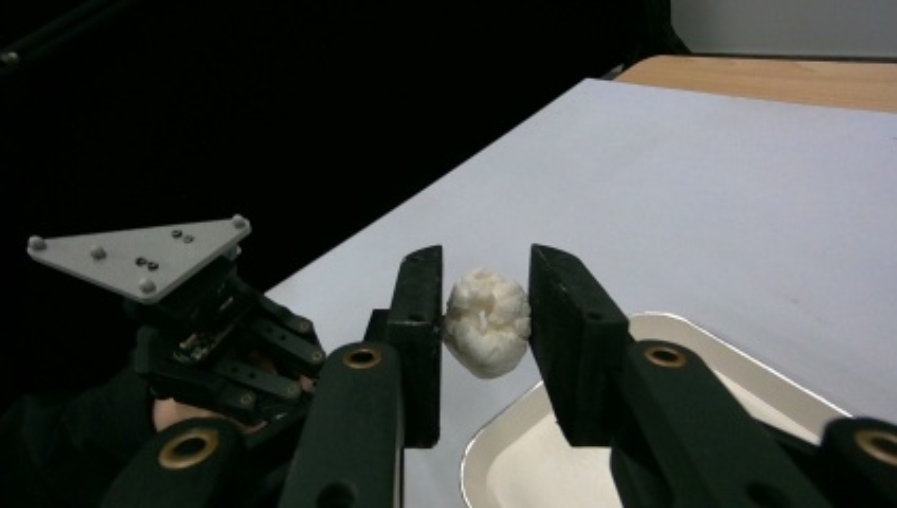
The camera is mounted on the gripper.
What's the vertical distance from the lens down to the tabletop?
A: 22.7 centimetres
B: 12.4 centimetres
A

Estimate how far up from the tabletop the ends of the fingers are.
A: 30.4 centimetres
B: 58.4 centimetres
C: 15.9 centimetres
C

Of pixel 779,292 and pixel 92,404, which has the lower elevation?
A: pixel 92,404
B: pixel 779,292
B

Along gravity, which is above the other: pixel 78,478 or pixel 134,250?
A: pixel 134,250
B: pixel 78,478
A

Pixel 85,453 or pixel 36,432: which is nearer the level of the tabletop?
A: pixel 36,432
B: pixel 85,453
B

